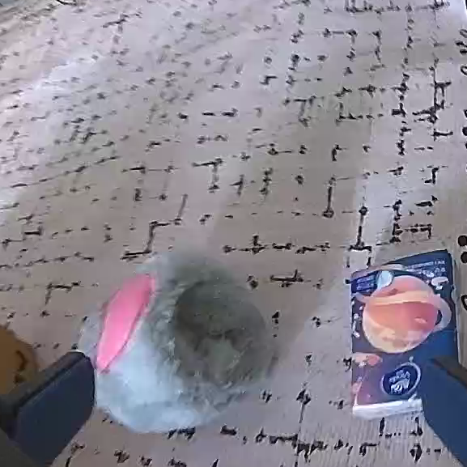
Question: Is the plush toy small enough across to fit a 1.6 in opening? Yes or no?
Answer: No

Question: So how far away from us is the small planet-print packet in this picture?
Answer: 10.5 in

Question: Along the viewing direction, how far away is the plush toy?
Answer: 10.0 in

